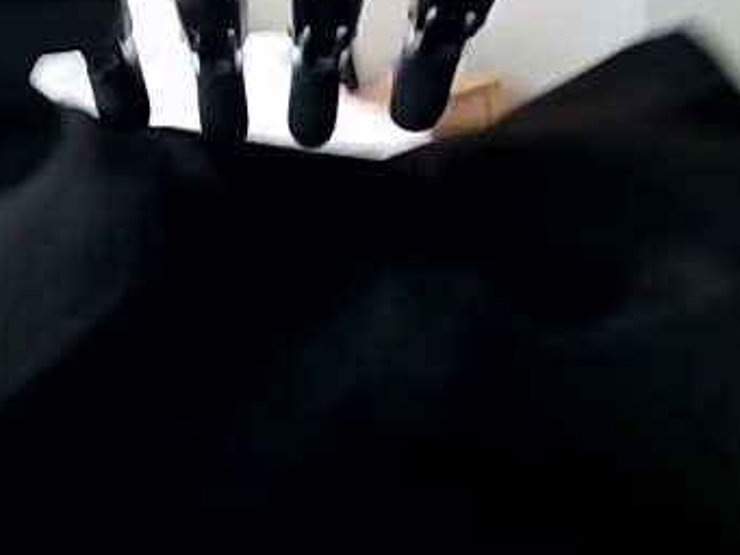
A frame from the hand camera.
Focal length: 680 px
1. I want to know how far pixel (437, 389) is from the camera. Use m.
0.123
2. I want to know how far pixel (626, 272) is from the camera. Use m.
0.148
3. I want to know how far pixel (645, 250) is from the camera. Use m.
0.150
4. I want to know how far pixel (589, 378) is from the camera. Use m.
0.124
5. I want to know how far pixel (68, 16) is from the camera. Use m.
0.059
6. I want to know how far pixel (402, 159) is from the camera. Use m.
0.149
